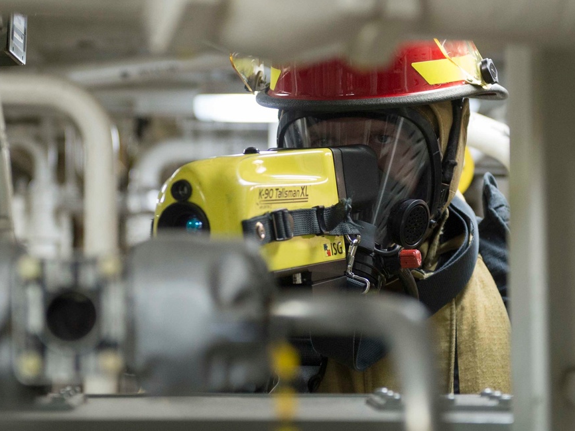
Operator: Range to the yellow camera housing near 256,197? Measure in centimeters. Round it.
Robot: 115 cm
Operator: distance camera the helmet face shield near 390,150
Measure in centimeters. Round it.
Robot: 138 cm
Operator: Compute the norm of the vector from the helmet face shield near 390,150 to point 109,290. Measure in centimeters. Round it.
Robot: 72 cm
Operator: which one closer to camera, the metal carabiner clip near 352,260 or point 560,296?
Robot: Point 560,296
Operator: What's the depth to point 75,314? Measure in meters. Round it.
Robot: 0.72 m
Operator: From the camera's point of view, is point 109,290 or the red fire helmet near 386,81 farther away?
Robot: The red fire helmet near 386,81
